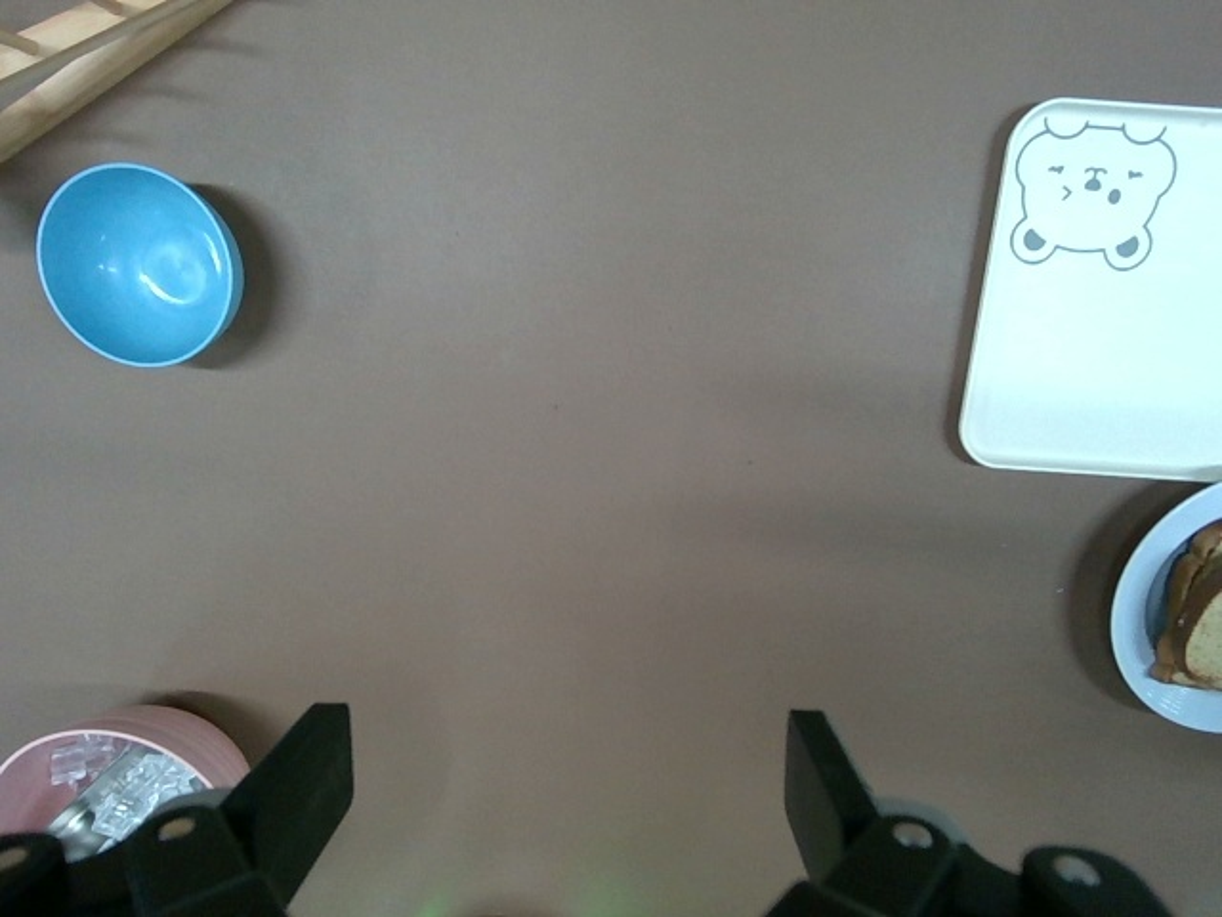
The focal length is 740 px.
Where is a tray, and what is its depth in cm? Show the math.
Pixel: (1096, 348)
Opposite edges: (1089, 472), (1113, 104)
Apparent size = √((1113 − 1089)² + (472 − 104)²) = 369 px
Physical size ≈ 26.9 cm
Distance from the camera = focal length × physical size / apparent size = 740 × 26.9 / 369 = 53.9 cm
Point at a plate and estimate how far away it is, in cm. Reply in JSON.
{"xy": [1138, 619], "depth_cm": 58.2}
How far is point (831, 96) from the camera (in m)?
0.524
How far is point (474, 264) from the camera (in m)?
0.552
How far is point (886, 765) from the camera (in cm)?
64.0
